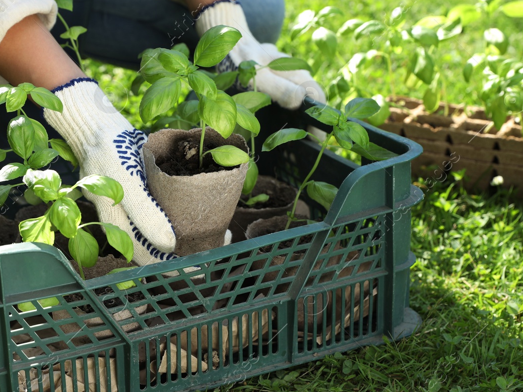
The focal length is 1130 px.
the gardening glove seen at (115, 162) depth from viewpoint: 44.5 in.
the green plastic crate depth estimate: 42.9 in.
depth to the spot at pixel (474, 155): 59.1 in.
